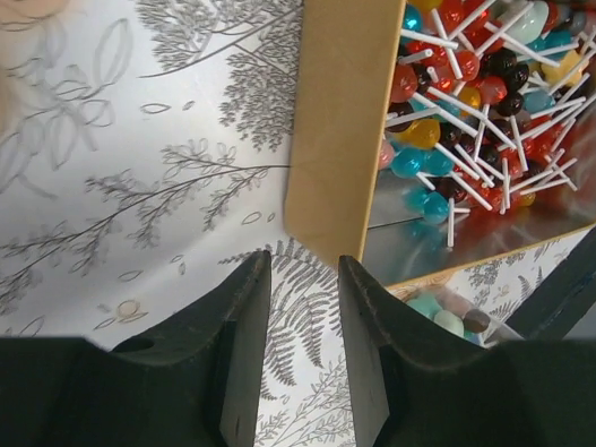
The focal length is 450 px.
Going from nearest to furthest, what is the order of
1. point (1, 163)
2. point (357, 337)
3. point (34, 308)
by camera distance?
point (357, 337) → point (1, 163) → point (34, 308)

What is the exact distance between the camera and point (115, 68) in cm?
13.4

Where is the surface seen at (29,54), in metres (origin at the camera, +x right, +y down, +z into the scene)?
(-0.074, -0.047, 0.122)

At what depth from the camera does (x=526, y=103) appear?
23.4 centimetres

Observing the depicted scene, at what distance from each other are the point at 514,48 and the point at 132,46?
0.17 meters

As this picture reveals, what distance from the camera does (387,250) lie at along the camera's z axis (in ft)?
0.64

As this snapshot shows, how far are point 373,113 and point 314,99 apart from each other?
3.0cm

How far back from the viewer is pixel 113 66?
5.27 inches

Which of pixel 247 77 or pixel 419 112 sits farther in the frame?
pixel 419 112

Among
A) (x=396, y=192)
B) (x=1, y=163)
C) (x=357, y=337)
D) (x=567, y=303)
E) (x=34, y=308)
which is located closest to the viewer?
(x=357, y=337)

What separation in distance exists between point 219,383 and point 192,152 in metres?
0.11

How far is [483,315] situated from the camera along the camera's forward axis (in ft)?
0.86

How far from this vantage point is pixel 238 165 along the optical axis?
0.17 m

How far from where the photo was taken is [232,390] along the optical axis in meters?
0.07

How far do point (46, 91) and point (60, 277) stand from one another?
6.2 centimetres

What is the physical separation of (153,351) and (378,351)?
35mm

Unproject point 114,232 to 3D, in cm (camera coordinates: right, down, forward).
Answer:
(-6.4, 0.3, 15.6)

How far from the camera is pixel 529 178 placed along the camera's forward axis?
0.835 ft

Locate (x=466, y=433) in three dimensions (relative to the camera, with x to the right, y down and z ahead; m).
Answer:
(0.015, 0.019, 0.040)

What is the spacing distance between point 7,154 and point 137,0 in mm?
59

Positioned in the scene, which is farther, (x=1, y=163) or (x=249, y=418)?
(x=1, y=163)

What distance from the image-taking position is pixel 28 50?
121 millimetres
